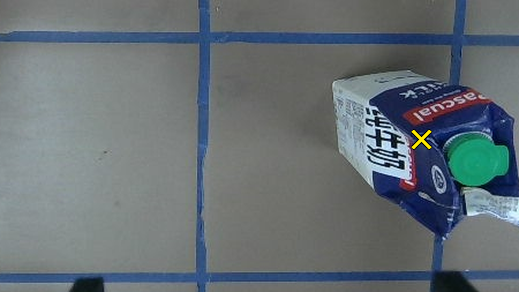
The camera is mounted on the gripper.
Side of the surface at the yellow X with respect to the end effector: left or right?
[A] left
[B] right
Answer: B
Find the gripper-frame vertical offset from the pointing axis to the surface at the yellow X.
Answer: Up by 0.4 inches
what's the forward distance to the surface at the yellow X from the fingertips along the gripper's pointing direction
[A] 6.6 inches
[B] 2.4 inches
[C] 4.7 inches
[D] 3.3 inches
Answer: A
